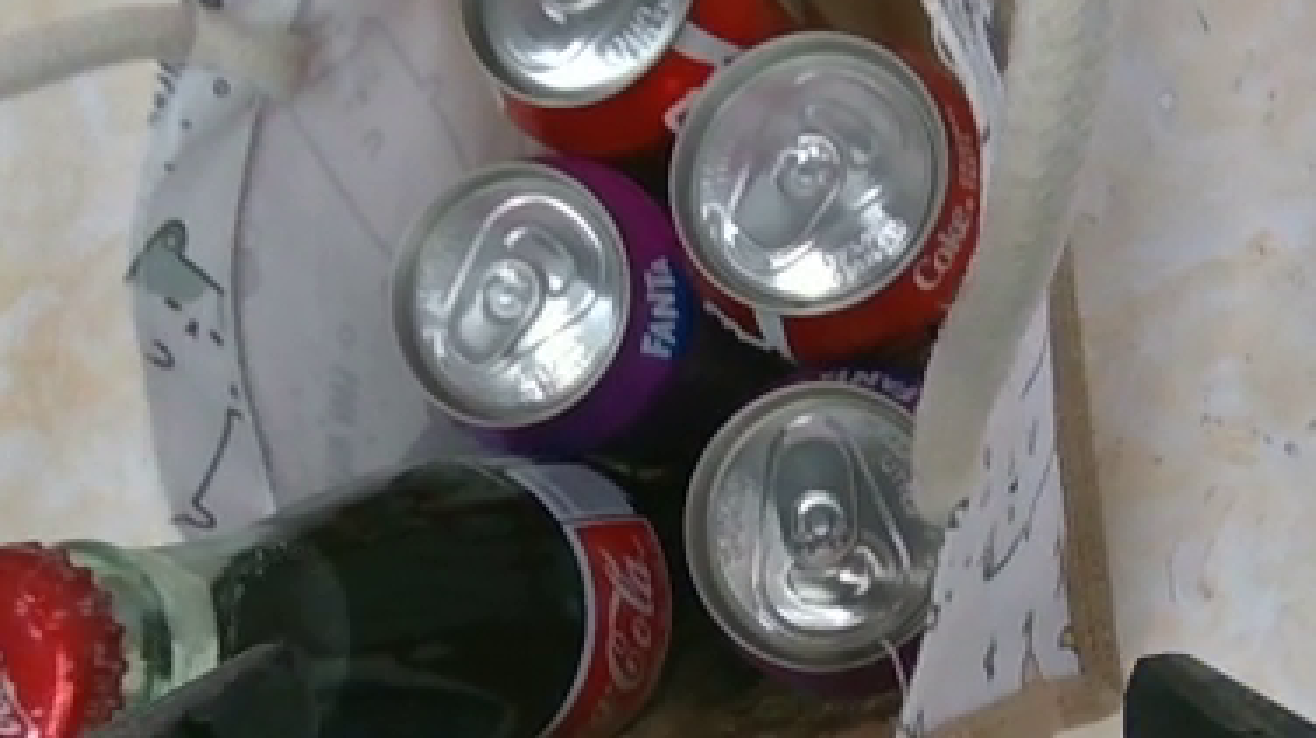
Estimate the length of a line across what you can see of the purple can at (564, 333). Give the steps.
True size: about 6.9 cm
Edge pixels: (464, 179), (648, 460)
Size in the image = sqrt((648 - 464)^2 + (460 - 179)^2) = 336 px
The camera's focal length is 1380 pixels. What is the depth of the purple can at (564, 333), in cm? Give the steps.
Distance = focal length * true size / size in the image = 1380 * 6.9 / 336 = 28.3 cm
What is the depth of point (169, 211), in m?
0.285
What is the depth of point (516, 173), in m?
0.280
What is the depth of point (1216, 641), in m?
0.343
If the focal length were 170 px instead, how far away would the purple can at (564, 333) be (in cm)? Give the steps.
Distance = focal length * true size / size in the image = 170 * 6.9 / 336 = 3.5 cm
